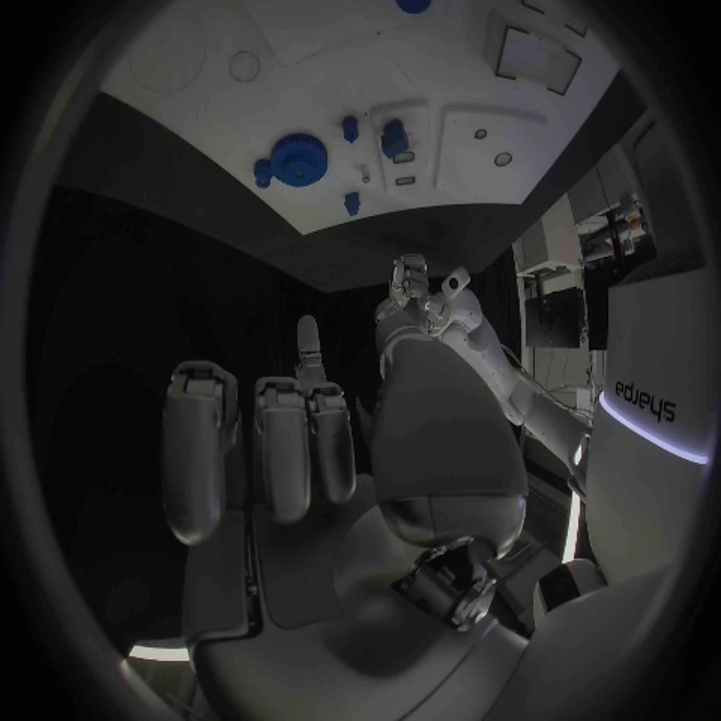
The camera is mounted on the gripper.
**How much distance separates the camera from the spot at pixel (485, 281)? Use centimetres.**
The camera is separated from the spot at pixel (485, 281) by 130.0 cm.

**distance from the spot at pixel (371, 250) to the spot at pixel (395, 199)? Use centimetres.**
The real-world distance between the spot at pixel (371, 250) and the spot at pixel (395, 199) is approximately 18.1 cm.

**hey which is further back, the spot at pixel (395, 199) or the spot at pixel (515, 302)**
For the spot at pixel (395, 199) versus the spot at pixel (515, 302), the deeper object is the spot at pixel (515, 302).

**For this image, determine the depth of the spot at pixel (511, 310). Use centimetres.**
The range from the camera to the spot at pixel (511, 310) is 122.2 cm.

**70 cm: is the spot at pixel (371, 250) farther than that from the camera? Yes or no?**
No

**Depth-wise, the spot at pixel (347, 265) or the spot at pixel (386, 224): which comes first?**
Of the spot at pixel (347, 265) and the spot at pixel (386, 224), the one in front from the camera's view is the spot at pixel (386, 224).

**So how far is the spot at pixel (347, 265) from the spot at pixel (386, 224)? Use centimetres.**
The segment joining the spot at pixel (347, 265) and the spot at pixel (386, 224) has a length of 19.5 cm.

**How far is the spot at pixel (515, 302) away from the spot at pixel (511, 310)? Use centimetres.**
The spot at pixel (511, 310) lies at a distance from the spot at pixel (515, 302) of about 5.9 cm.

